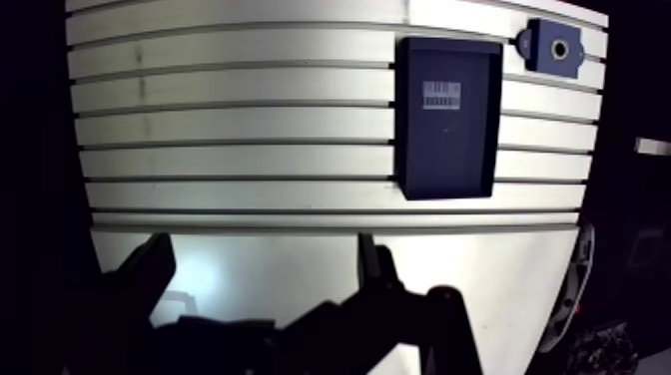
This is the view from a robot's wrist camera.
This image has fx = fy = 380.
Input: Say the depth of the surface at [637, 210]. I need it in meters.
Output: 1.665
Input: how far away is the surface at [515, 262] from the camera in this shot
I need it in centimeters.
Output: 56.5
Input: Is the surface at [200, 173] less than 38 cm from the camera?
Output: No
